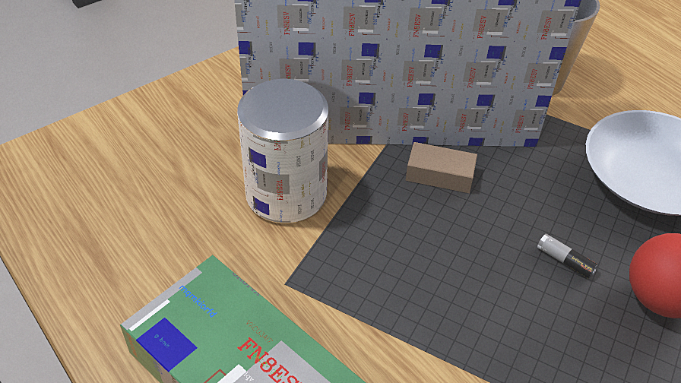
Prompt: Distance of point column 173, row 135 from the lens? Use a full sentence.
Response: The depth at point column 173, row 135 is 29.2 inches.

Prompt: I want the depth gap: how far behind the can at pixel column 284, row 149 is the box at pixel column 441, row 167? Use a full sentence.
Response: From the viewpoint, the box at pixel column 441, row 167 is farther than the can at pixel column 284, row 149 by approximately 3.7 inches.

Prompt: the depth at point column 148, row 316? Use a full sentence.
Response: Point column 148, row 316 has a depth from the camera of 21.8 inches.

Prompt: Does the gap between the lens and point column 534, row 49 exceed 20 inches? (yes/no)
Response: Yes.

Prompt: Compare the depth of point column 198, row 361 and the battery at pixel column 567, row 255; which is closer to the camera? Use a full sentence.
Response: Between the battery at pixel column 567, row 255 and point column 198, row 361, the nearer to the camera turns out to be point column 198, row 361.

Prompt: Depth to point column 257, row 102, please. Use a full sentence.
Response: Point column 257, row 102 has a depth from the camera of 24.1 inches.

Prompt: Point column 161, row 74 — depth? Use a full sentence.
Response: The camera is separated from point column 161, row 74 by 85.2 inches.

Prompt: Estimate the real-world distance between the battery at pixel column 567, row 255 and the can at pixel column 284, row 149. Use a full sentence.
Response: The Euclidean distance from the battery at pixel column 567, row 255 to the can at pixel column 284, row 149 measures 10.0 inches.

